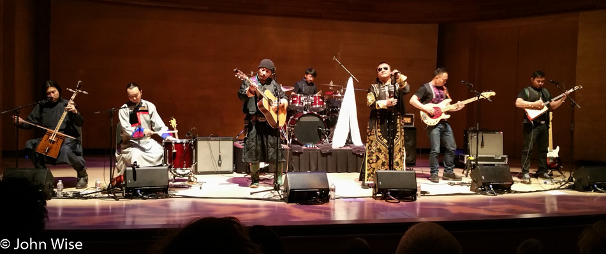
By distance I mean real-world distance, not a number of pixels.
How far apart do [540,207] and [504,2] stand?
6.14m

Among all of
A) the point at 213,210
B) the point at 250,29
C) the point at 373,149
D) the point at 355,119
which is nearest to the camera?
the point at 213,210

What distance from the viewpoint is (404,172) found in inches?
229

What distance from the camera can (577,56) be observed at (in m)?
10.1

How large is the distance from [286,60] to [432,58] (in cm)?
383

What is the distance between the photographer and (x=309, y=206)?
5.40 m

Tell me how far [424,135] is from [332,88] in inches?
118

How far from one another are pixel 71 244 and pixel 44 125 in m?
4.23

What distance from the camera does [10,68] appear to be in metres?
9.30

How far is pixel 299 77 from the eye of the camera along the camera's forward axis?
11578mm

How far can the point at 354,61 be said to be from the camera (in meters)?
11.9

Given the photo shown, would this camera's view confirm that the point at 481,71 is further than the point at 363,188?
Yes

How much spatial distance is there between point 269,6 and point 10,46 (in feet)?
17.1

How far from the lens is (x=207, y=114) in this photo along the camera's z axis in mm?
11156

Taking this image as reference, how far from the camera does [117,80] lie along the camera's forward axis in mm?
10516

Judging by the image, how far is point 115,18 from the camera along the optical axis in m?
10.3

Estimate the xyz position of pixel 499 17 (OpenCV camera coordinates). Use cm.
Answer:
(424, -237, 1027)

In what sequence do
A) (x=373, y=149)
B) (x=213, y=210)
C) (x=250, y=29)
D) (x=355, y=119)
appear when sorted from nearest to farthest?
1. (x=213, y=210)
2. (x=373, y=149)
3. (x=355, y=119)
4. (x=250, y=29)

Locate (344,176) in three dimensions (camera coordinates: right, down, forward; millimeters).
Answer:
(725, 864, 8242)

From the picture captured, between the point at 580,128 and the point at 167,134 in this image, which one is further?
the point at 580,128

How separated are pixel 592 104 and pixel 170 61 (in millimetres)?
9147

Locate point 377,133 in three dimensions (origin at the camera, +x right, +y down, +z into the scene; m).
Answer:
(1.02, 0.09, 6.50)

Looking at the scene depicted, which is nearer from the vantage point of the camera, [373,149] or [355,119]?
[373,149]
